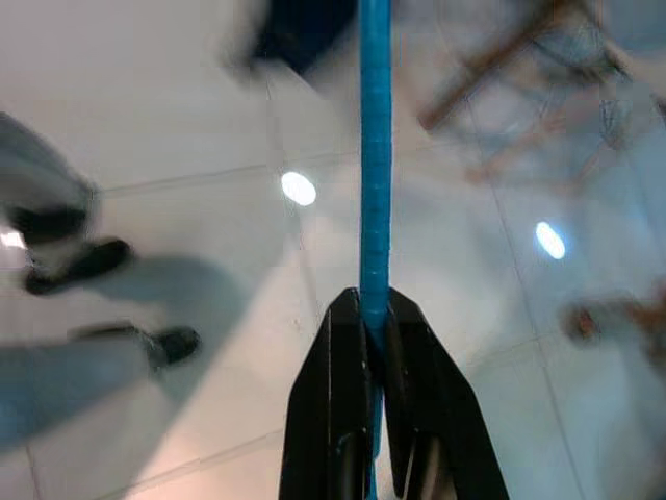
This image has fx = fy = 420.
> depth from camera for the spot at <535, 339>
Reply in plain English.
Roughly 38.6 inches.
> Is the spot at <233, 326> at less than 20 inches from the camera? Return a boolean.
false
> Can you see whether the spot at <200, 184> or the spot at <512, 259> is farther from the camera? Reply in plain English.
the spot at <512, 259>
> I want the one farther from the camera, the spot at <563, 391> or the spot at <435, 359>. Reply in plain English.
The spot at <563, 391> is more distant.
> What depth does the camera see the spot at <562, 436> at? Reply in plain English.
It's about 37.1 inches away.
